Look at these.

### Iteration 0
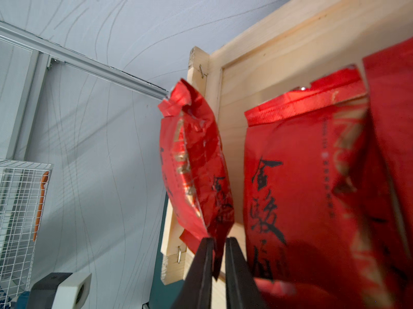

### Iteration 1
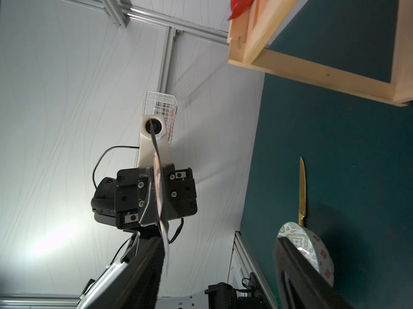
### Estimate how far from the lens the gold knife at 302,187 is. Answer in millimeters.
354 mm

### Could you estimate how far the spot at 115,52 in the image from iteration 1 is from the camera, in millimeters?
645 mm

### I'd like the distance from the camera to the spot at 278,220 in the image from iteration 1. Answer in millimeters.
421 mm

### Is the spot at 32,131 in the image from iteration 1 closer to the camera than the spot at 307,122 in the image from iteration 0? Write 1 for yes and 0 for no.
0

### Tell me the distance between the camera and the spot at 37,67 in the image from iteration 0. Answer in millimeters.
456 mm

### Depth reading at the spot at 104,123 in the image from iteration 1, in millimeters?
661 mm

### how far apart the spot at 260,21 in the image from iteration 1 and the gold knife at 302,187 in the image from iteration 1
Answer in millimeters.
313 mm

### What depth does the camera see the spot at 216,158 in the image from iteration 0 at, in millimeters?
90 mm

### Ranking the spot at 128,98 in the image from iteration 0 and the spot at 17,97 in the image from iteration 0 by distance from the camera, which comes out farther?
The spot at 128,98 in the image from iteration 0

